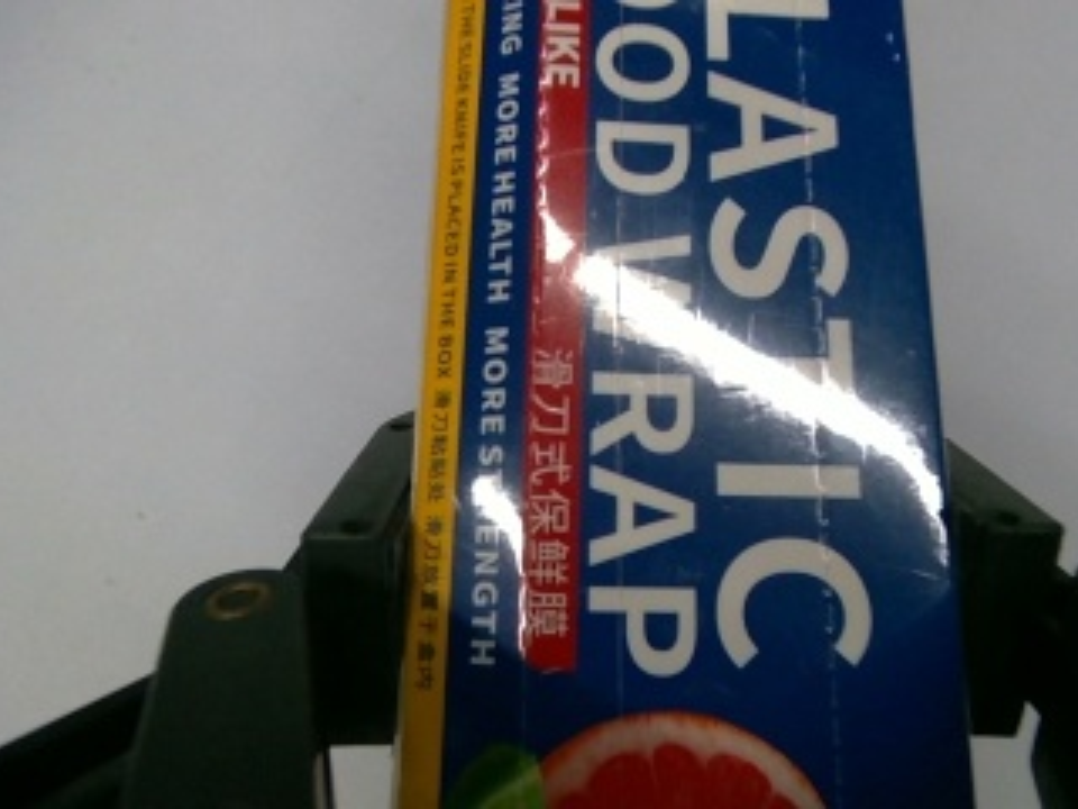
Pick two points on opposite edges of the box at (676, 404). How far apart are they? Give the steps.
Actual size ≈ 4.4 cm
Endpoints: (422, 404), (934, 404)
Size in pixels = 934 − 422 = 512 px
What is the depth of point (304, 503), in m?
0.148
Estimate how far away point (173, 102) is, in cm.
16.7
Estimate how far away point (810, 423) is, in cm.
6.1
